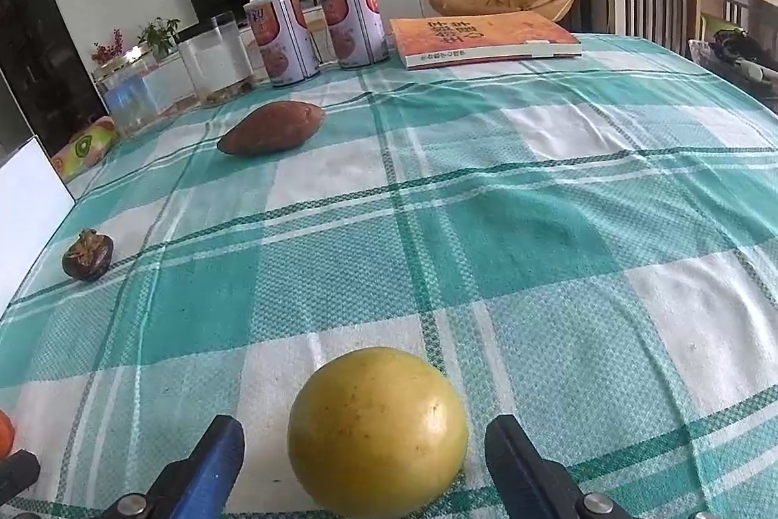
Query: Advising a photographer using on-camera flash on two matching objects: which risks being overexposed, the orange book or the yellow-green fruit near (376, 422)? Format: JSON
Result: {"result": "the yellow-green fruit"}
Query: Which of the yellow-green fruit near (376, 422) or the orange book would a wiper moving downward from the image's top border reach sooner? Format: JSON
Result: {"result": "the orange book"}
